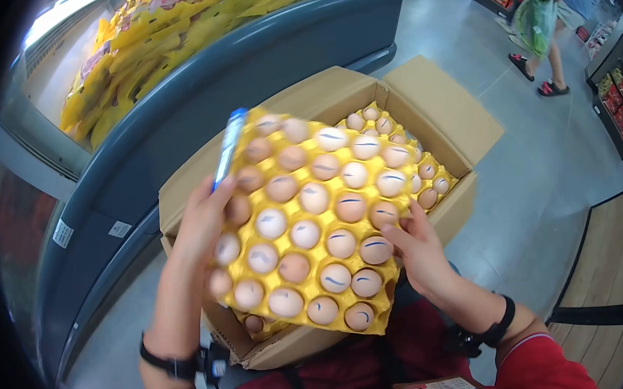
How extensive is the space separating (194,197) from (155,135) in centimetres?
31.8

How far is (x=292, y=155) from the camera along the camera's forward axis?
1.057 feet

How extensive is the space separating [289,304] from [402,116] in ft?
1.580

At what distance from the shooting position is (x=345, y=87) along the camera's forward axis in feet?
1.581

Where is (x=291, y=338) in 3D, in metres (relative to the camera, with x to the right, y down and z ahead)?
(-0.041, 0.248, 0.336)

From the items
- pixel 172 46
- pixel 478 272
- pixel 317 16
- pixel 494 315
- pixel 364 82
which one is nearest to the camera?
pixel 494 315

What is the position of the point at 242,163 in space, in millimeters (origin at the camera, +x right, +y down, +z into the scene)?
(-105, -46, 330)

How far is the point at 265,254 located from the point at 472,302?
263mm

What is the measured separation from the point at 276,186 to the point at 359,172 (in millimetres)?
120

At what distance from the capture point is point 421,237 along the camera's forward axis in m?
0.246

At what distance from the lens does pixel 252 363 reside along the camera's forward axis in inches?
12.52

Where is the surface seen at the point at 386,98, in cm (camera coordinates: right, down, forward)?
(18.0, -23.8, 50.4)

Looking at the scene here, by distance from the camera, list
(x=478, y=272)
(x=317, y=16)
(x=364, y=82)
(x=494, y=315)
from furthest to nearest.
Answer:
1. (x=478, y=272)
2. (x=364, y=82)
3. (x=317, y=16)
4. (x=494, y=315)

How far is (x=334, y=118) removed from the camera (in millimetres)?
497

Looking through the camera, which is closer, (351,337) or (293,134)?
(293,134)

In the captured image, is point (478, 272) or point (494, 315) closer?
point (494, 315)

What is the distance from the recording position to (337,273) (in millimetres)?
290

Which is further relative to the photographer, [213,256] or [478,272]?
[478,272]

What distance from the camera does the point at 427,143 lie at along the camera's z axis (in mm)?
484

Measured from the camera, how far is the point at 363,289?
27.7 cm

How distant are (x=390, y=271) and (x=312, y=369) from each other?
298 millimetres

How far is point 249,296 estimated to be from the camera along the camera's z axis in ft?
0.857

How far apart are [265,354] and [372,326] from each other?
7.93 inches
